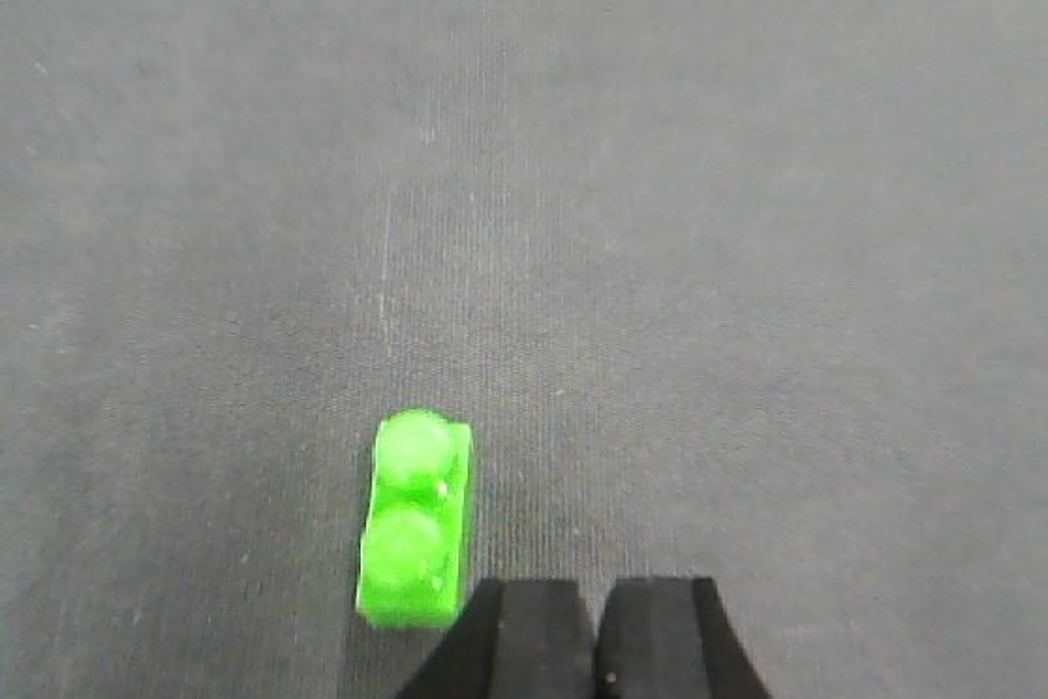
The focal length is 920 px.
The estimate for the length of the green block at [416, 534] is 71mm.
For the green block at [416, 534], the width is 33mm.
